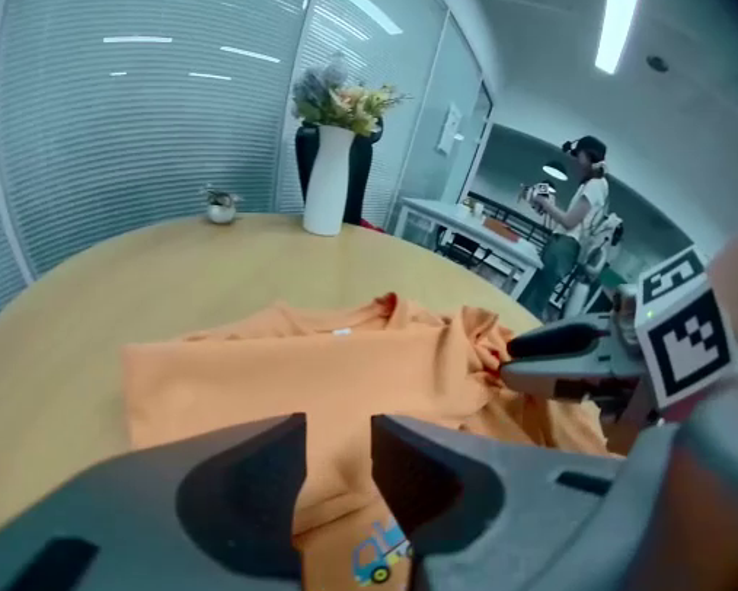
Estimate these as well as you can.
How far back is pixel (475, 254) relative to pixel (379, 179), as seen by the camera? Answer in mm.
Just about 581 millimeters.
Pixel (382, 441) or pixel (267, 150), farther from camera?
Pixel (267, 150) sits farther back.
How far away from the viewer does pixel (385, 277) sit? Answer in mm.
Looks like 400 millimeters.
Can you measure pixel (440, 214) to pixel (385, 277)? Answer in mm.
Straight line: 1193 millimeters.
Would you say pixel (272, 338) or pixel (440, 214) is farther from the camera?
I think pixel (440, 214).
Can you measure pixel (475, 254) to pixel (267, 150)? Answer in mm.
Around 1984 millimeters.
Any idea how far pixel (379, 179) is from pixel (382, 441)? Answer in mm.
Close to 1699 millimeters.
